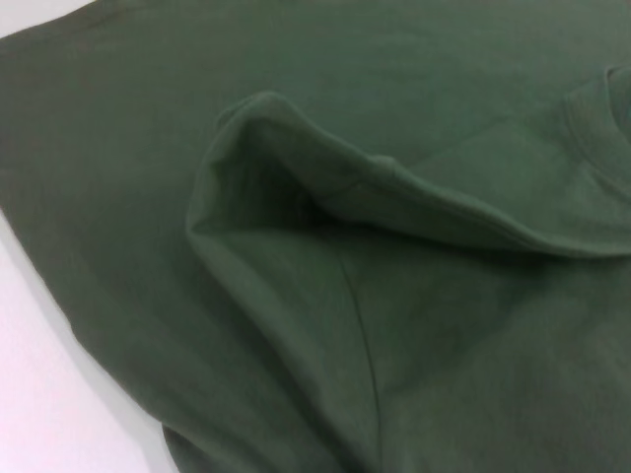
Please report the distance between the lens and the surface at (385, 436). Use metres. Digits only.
0.214
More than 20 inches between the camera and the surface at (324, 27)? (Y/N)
N
